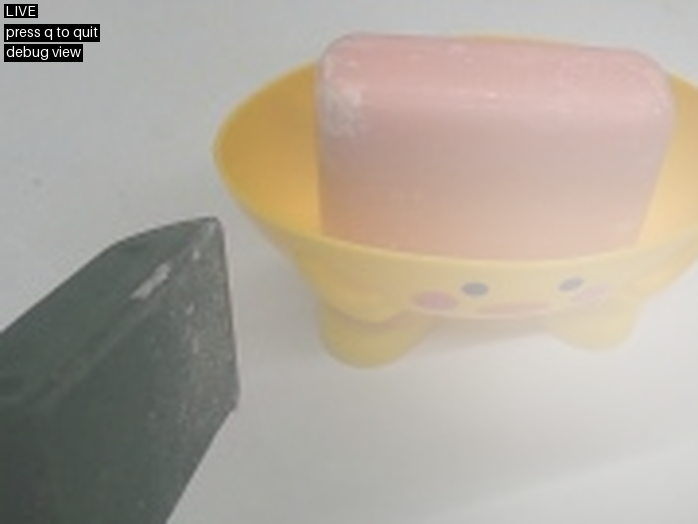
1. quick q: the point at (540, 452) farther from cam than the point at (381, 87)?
Yes
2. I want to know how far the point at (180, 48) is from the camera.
11.8 inches
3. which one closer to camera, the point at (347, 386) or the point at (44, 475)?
The point at (44, 475)
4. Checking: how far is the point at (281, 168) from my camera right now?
8.3 inches
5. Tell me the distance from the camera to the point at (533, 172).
6.9 inches
